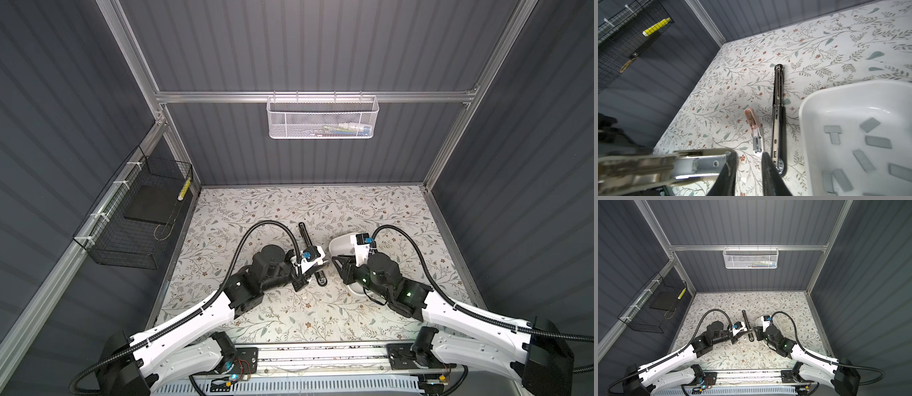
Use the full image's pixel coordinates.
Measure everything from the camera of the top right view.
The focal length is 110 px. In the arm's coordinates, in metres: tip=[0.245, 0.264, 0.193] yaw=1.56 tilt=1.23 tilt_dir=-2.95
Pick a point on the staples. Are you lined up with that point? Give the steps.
Staples: pixel (878, 142)
Going straight down, the gripper lands at: (793, 178)
Offset right in the picture ~ 0.150 m
Offset up in the picture ~ 0.038 m
Picture right, in the arm's axes = (cos(yaw), sin(yaw)) = (cos(1.56), sin(1.56)) = (0.011, 1.000)
Picture up, in the arm's axes = (-sin(yaw), cos(yaw)) = (-1.000, 0.011)
Move = offset right * picture right + offset up * picture up = 0.150 * (0.011, 1.000) + 0.038 * (-1.000, 0.011) = (-0.036, 0.150) m
Goal = tip + move = (0.245, 0.264) + (-0.036, 0.150) = (0.209, 0.414) m
Length of the move = sqrt((-0.036)**2 + 0.150**2) = 0.154 m
Lined up (within 0.02 m)? 0.154 >= 0.02, so no
